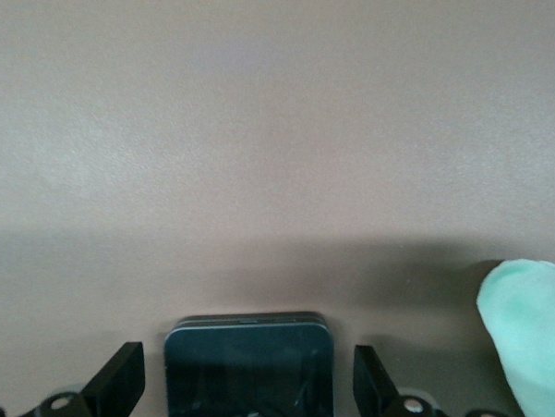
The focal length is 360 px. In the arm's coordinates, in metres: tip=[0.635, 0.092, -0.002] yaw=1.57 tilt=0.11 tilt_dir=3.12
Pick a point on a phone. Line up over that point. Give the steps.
Phone: at (249, 376)
Where the gripper would land: (252, 353)
Gap right in the image ≈ 0.000 m
Gap up in the image ≈ -0.007 m
Image right, in the arm's axes = (cos(yaw), sin(yaw)) = (cos(1.57), sin(1.57)) = (0.001, 1.000)
Image up, in the arm's axes = (-sin(yaw), cos(yaw)) = (-1.000, 0.001)
Move = gap right × image right + gap up × image up = 0.000 × (0.001, 1.000) + (-0.007) × (-1.000, 0.001) = (0.007, 0.000) m
Goal = tip + move = (0.635, 0.092) + (0.007, 0.000) = (0.642, 0.092) m
Length of the move = √(0.007² + 0.000²) = 0.007 m
Lined up before moving (within 0.02 m)? 0.007 < 0.02, so yes
